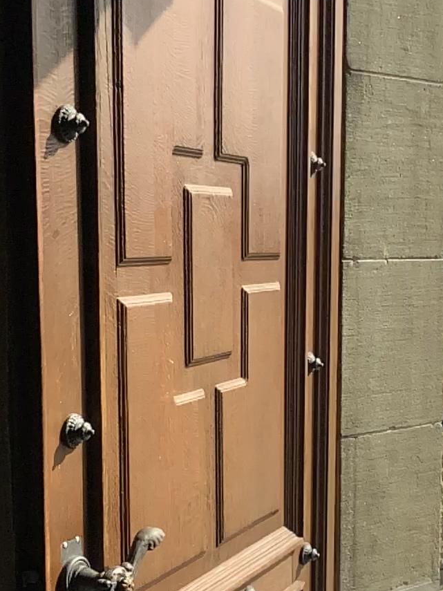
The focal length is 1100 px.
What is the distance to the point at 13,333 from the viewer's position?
184cm

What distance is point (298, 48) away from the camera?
2.81 m

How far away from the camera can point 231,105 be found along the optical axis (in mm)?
2493

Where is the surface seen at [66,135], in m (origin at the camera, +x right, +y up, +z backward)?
(-0.26, 0.26, -1.91)

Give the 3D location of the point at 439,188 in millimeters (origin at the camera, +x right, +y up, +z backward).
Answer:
(652, 322, -3312)

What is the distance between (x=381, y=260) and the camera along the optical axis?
318 cm

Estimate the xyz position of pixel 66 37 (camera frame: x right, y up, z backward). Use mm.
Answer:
(-256, 425, -1906)

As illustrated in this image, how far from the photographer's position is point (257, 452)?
272 centimetres

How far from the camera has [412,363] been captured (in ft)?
10.8

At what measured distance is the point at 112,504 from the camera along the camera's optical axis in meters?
2.05

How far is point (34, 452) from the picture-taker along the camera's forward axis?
186 cm

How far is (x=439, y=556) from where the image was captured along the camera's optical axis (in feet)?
11.3
